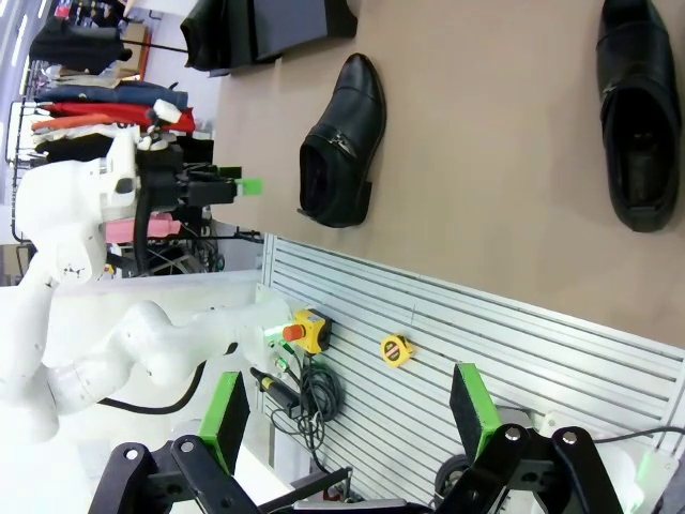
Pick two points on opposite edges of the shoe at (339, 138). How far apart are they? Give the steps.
Actual size ~ 10.0 cm
Edges: (309, 133), (376, 146)
Size in pixels = sqrt((376 - 309)**2 + (146 - 133)**2) = 68 px
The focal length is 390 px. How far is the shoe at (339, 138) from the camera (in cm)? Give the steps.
Depth = focal length * actual size / size in pixels = 390 * 10.0 / 68 = 57.4 cm
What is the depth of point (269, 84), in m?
0.775
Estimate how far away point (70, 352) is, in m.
1.458
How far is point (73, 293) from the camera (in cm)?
147.9
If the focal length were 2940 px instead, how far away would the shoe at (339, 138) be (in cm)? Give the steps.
Depth = focal length * actual size / size in pixels = 2940 * 10.0 / 68 = 432.4 cm
